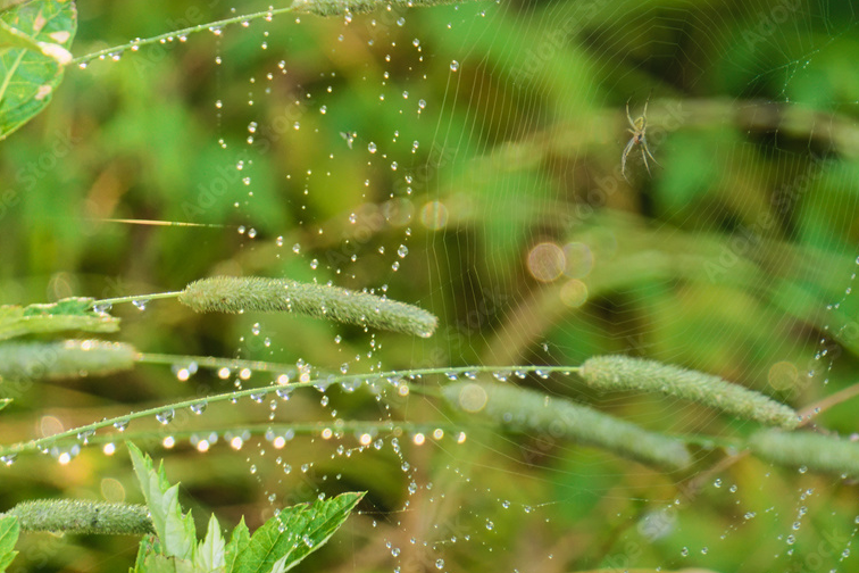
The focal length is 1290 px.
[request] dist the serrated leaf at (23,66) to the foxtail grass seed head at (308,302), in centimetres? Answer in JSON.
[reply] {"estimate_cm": 8.9}
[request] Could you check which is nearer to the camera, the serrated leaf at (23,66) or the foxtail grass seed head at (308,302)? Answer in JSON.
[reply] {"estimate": "serrated leaf"}
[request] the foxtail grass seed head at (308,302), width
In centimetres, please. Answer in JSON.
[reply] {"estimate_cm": 0.8}
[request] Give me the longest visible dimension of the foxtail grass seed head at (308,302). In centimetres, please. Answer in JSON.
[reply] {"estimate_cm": 6.3}
